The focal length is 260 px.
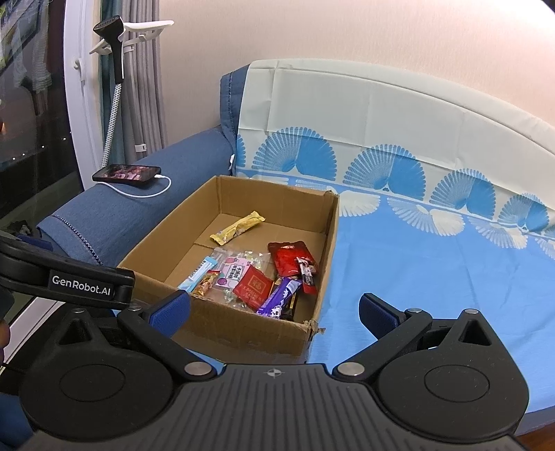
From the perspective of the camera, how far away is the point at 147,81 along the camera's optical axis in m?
0.912

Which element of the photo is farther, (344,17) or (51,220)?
(344,17)

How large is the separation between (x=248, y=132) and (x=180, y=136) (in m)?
0.515

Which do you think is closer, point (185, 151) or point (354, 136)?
point (185, 151)

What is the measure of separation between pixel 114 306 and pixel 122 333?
0.073 meters

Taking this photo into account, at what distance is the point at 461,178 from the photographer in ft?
2.259

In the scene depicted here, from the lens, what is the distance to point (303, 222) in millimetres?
590

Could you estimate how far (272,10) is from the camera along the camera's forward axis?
726 mm

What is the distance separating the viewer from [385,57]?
0.713m

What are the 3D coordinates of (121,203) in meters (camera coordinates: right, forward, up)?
(-0.295, 0.440, 0.055)

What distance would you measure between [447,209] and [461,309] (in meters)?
0.444

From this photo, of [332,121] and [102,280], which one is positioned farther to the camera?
[332,121]

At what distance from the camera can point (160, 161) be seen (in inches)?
23.96

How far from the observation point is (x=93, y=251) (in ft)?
1.170

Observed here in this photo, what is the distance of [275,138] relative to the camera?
31.87 inches

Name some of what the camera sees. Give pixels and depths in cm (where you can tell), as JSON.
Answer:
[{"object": "blue patterned sofa cover", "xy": [433, 263], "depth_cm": 53.7}, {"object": "phone", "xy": [128, 173], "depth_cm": 49.8}, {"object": "open cardboard box", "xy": [242, 333], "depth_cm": 30.1}, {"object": "steamer stand", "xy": [116, 45], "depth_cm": 59.1}, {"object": "clear candy bag", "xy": [237, 274]}, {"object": "yellow bar", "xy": [237, 227], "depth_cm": 55.3}]

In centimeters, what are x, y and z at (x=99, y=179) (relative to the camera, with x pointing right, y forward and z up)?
(-39.1, 47.8, 11.8)

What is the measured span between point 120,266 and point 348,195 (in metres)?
0.675
